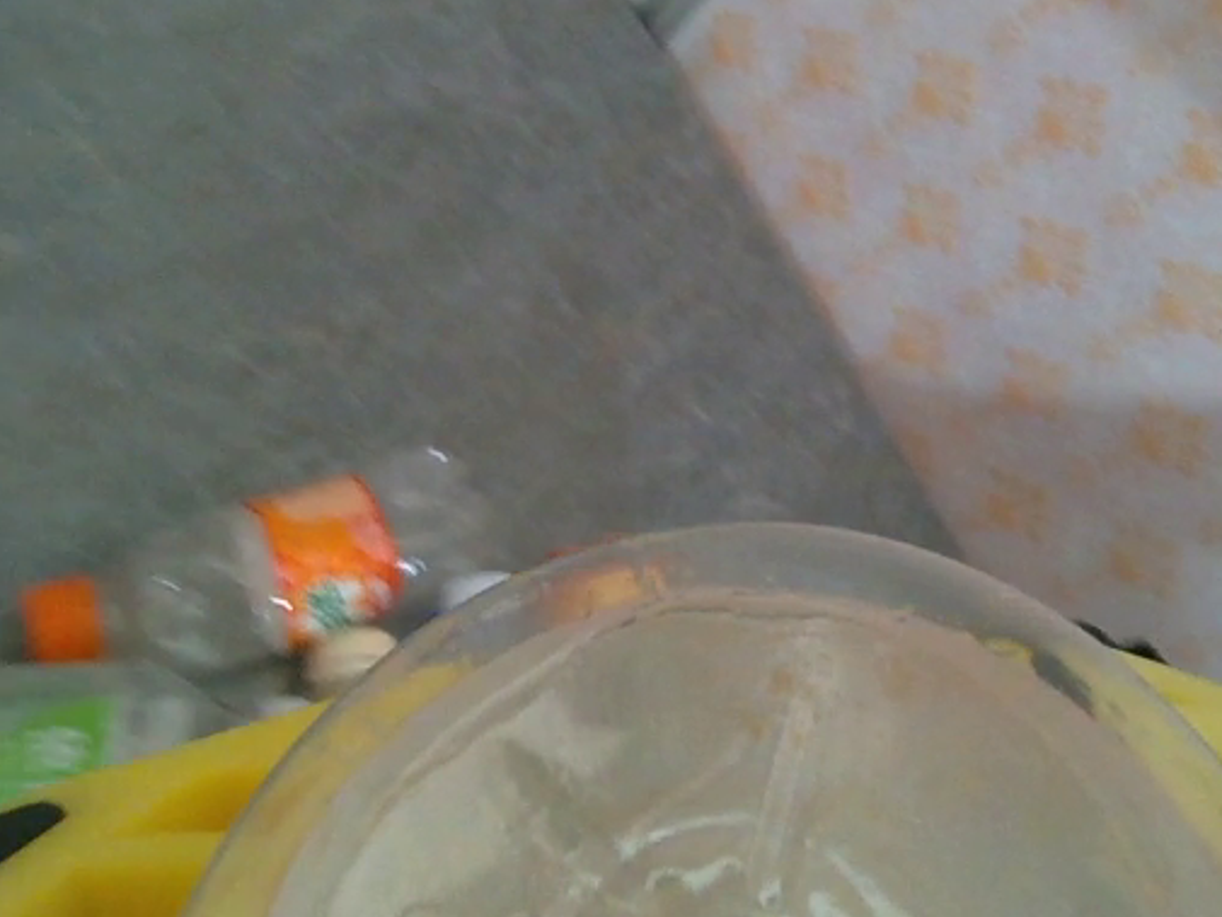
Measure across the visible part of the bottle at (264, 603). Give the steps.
Real span ≈ 5.5 cm
Endpoints: (235, 507), (281, 655)
Apparent span = √((281 - 235)² + (655 - 507)²) = 155 px
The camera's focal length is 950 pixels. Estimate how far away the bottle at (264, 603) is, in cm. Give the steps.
Depth = focal length × real span / apparent span = 950 × 5.5 / 155 = 33.7 cm
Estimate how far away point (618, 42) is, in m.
0.715
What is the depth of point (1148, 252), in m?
0.610
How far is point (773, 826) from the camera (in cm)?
7.1
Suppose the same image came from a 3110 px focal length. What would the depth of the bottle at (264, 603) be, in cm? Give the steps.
Depth = focal length × real span / apparent span = 3110 × 5.5 / 155 = 110.4 cm
